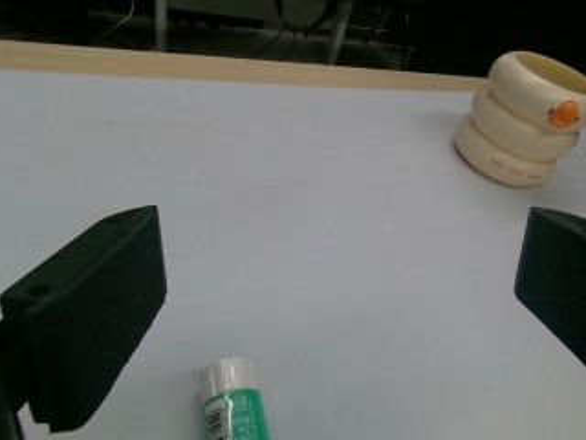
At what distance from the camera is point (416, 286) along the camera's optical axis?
260mm

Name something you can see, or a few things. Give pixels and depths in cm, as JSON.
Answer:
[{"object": "cup", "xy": [531, 116], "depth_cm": 32.6}, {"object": "glue stick", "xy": [233, 404], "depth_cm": 16.0}]

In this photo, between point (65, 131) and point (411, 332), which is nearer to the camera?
point (411, 332)

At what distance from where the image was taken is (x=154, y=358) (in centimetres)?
19.1

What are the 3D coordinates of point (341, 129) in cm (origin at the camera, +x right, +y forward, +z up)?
(4.7, 38.0, 8.7)

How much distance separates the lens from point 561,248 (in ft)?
0.269

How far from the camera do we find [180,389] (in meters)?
0.184

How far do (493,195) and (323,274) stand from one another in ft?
0.690

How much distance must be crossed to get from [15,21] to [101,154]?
57.97 inches

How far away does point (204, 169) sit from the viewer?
29.5 cm

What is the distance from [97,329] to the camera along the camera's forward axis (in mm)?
70

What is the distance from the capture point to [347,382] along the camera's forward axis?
7.98 inches

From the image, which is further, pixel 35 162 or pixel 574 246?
pixel 35 162

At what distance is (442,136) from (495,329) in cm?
23.6

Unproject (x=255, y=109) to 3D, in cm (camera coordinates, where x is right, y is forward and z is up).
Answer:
(-3.4, 37.0, 10.2)

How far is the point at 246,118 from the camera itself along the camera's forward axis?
0.356 metres

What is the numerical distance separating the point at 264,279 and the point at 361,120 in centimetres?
23.1

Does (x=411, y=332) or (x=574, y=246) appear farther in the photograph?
(x=411, y=332)
